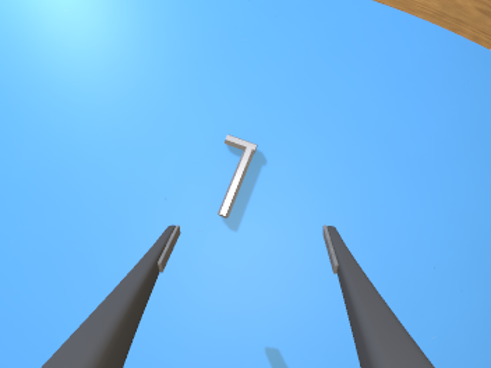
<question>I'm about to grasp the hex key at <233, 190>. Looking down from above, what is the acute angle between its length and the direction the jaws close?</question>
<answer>70°</answer>
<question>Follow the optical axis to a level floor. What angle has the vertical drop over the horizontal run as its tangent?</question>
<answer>74°</answer>
